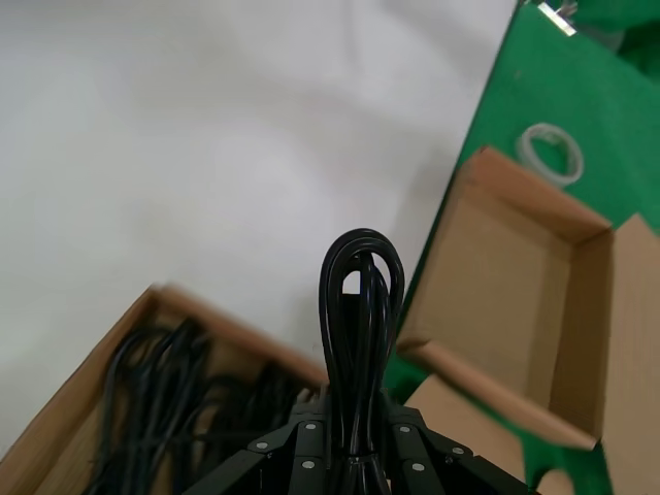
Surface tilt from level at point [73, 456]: 3°
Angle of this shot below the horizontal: 61°
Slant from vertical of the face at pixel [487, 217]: 89°
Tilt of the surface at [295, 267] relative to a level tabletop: 0°
